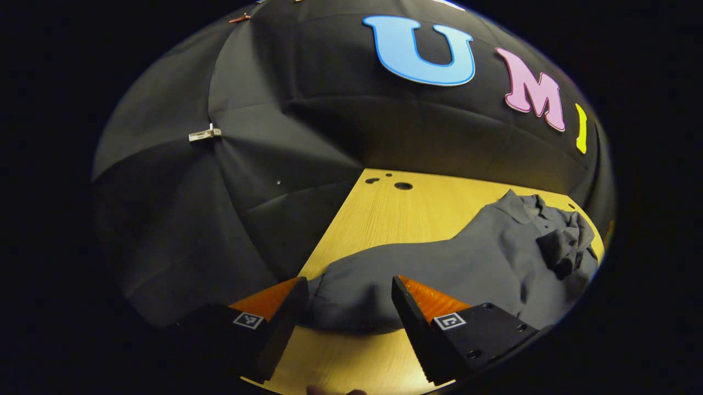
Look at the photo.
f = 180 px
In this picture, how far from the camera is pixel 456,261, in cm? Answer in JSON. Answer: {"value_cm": 21.6}
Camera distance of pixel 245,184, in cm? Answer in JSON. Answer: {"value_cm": 45.0}
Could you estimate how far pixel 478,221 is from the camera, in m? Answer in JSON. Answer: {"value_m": 0.302}
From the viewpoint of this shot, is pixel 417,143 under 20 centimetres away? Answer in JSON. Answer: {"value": false}
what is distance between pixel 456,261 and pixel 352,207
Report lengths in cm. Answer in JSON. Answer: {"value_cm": 24.3}
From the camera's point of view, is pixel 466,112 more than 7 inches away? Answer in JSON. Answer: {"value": true}
